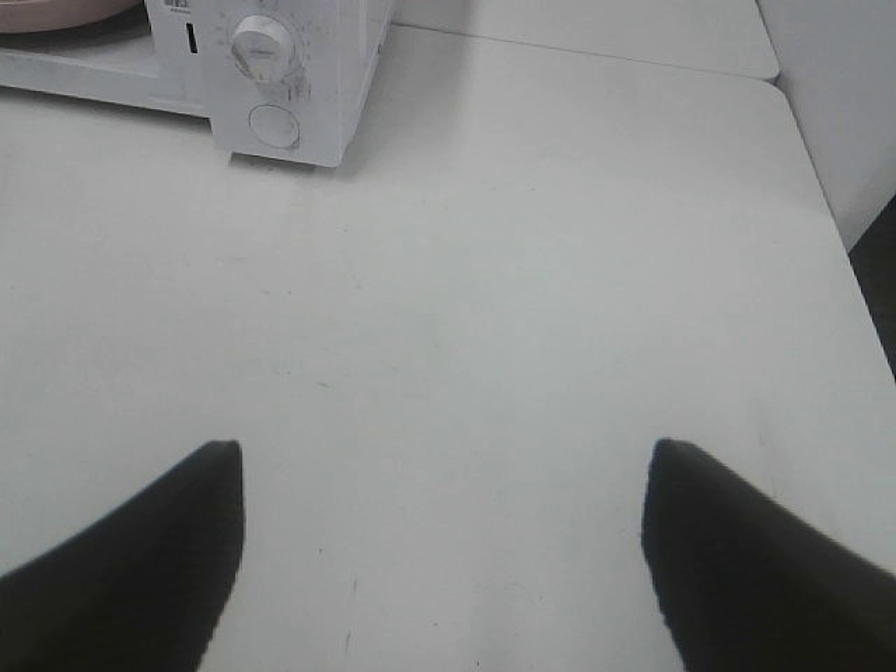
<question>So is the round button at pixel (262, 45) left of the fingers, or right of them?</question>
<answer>left</answer>
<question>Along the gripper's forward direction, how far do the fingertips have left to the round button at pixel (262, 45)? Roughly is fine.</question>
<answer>36 centimeters</answer>
